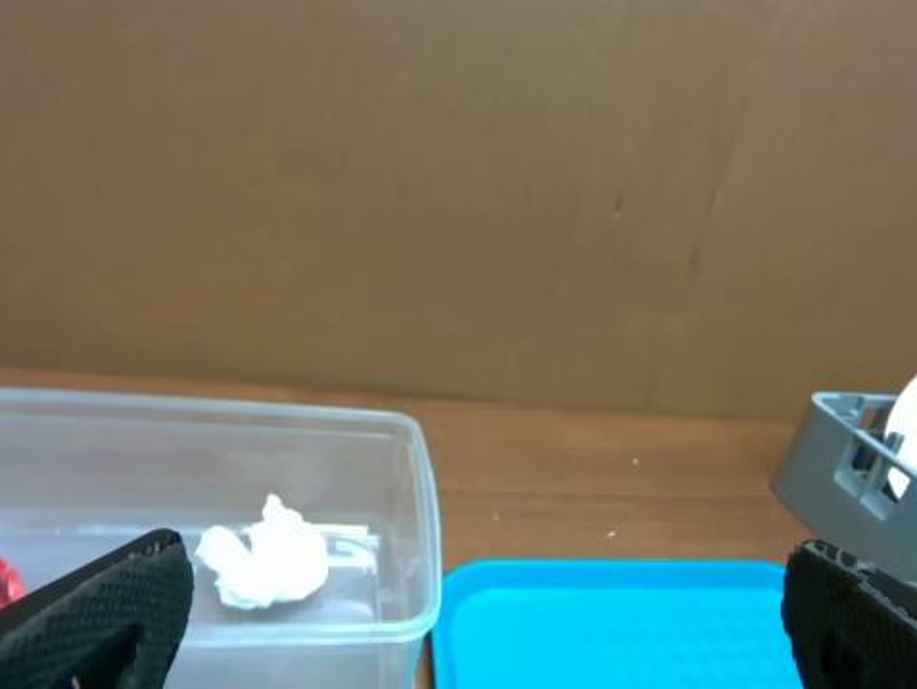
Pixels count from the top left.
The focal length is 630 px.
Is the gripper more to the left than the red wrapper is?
Nope
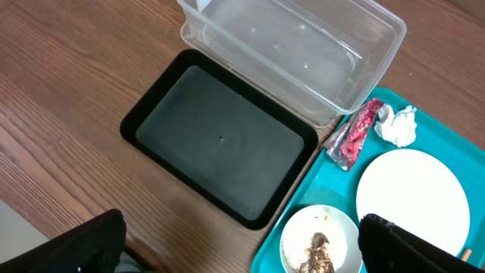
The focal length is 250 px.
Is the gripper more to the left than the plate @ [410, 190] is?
Yep
